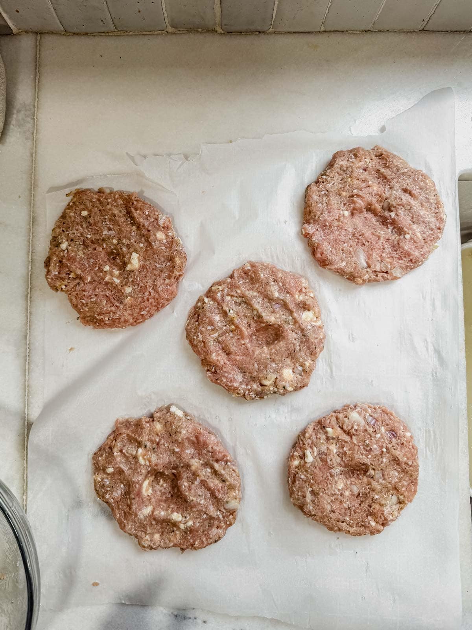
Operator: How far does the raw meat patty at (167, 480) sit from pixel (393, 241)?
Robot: 0.248 m
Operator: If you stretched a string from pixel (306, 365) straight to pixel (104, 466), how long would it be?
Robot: 0.169 m
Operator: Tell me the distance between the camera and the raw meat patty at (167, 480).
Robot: 0.501 m
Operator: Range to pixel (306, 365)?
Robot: 0.497 m
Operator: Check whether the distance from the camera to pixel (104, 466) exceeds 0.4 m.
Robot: yes
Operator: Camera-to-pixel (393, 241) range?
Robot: 0.507 m
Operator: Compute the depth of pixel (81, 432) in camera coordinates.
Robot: 0.507 m
